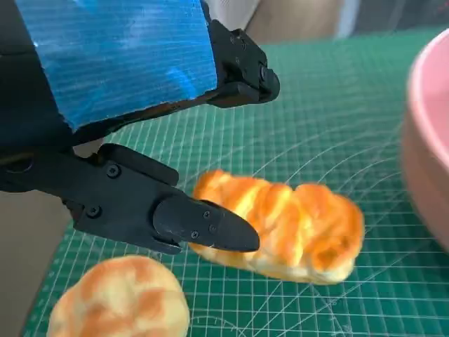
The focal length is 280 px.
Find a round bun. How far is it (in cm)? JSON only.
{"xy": [120, 302], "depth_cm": 14.1}
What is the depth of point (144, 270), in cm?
15.3
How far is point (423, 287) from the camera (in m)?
0.170
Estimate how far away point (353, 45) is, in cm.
33.0
